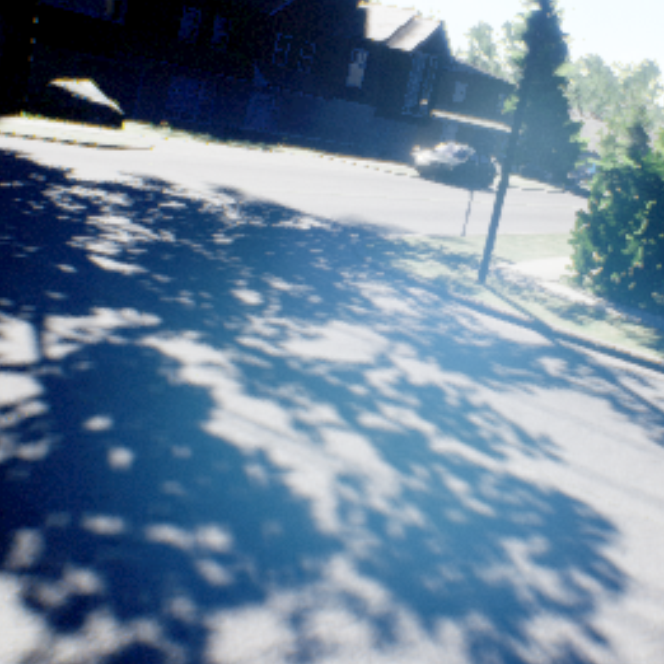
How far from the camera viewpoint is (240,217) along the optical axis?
14.5m

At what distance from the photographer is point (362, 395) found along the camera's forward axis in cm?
702

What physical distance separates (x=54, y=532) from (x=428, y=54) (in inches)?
1677

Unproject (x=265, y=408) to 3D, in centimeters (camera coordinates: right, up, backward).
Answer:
(-43, -52, -643)

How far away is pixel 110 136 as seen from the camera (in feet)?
75.1

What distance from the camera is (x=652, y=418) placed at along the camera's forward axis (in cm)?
775

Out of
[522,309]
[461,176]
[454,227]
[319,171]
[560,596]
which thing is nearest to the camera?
[560,596]

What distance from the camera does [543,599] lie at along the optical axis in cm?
445

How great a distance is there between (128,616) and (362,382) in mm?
3666

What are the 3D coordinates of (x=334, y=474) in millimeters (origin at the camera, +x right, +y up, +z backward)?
(68, -872, -5511)

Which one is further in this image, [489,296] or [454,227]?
[454,227]

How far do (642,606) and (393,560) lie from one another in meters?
1.39

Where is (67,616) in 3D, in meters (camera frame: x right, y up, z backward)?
(-1.03, -1.13, -3.88)

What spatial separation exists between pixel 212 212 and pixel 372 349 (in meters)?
6.97

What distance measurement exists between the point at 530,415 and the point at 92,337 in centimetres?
376

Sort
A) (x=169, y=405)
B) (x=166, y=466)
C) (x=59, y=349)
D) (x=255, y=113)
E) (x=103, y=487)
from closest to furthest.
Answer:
(x=103, y=487) → (x=166, y=466) → (x=169, y=405) → (x=59, y=349) → (x=255, y=113)

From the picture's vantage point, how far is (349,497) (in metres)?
5.24

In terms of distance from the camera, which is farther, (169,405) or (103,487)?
(169,405)

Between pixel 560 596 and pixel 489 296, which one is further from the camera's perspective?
pixel 489 296

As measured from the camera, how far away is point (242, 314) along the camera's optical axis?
8770mm

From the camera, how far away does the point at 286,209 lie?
16.7m

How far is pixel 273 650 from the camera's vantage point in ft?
12.5

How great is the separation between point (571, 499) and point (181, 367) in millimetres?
3233
